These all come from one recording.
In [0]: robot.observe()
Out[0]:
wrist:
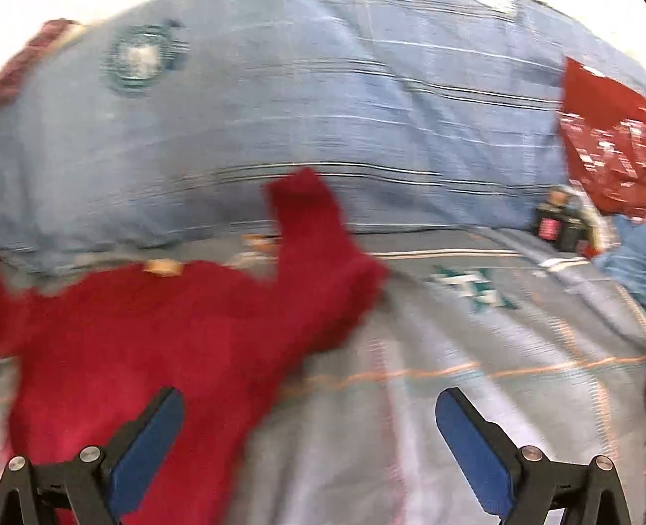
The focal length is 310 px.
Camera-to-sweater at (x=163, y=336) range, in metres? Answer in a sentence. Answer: That's 0.282 m.
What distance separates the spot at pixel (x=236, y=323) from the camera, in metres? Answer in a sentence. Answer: The camera is 0.280 m from the spot at pixel (x=236, y=323).
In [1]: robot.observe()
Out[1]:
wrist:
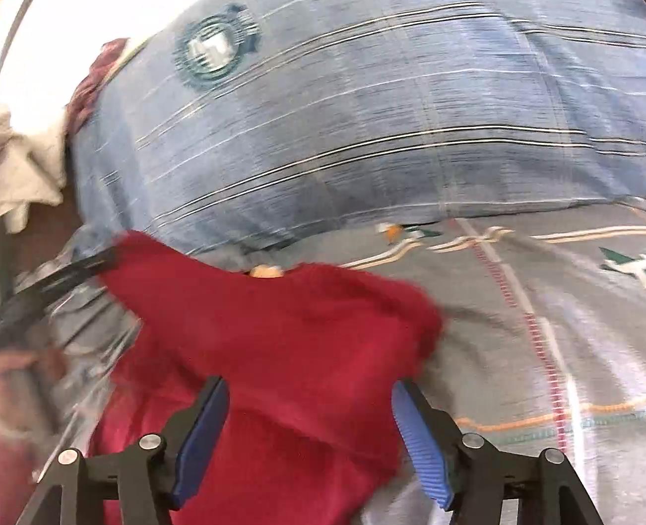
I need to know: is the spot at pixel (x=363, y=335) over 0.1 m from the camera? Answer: Yes
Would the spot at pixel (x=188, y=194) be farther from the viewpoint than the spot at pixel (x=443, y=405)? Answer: Yes
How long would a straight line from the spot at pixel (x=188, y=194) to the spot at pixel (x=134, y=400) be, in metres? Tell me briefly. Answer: roughly 0.324 m
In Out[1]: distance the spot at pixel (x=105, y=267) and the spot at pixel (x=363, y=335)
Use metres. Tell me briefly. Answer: Just about 0.266 m.
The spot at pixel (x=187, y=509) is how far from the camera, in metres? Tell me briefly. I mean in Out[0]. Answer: 0.150 m, roughly.
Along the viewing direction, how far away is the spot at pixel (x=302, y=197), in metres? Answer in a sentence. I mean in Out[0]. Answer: The spot at pixel (x=302, y=197) sits about 0.430 m away.
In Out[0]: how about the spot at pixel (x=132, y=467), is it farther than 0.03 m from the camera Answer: Yes
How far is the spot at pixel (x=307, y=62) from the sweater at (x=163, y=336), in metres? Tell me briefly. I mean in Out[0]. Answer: ~0.404 m
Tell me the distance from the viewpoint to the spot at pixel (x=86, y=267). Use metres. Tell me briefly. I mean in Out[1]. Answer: Around 0.243 m.
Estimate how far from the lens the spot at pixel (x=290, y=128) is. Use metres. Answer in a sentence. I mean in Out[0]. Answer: It's about 0.405 m away.
